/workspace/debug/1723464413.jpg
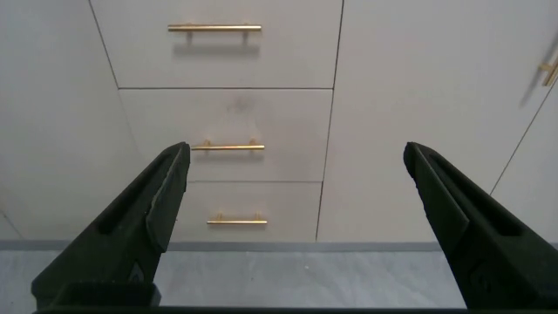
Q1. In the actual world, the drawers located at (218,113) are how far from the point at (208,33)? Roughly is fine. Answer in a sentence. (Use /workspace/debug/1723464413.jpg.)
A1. It's about 0.15m.

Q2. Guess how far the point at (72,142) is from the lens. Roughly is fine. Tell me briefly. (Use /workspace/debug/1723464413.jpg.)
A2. Around 0.60m.

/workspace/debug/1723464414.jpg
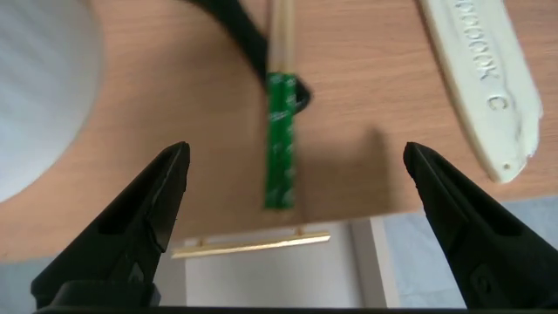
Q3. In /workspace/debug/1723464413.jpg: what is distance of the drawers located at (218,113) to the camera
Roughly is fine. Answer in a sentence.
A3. That's 0.55m.

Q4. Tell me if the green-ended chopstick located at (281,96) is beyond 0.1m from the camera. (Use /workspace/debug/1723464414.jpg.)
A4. Yes

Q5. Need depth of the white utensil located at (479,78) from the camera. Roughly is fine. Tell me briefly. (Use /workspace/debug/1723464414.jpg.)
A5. 0.18m from the camera.

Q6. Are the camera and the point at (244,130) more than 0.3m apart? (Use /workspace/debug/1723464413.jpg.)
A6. Yes

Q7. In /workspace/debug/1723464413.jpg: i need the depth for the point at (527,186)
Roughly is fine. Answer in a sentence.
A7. The point at (527,186) sits about 0.66m away.

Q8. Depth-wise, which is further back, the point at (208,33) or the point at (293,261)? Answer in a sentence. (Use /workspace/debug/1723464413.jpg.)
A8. It would be the point at (293,261).

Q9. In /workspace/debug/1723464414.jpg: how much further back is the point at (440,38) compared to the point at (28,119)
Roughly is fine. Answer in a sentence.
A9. It's 0.05m deeper.

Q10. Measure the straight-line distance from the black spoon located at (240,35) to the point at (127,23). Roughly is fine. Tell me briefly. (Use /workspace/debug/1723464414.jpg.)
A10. ~0.08m

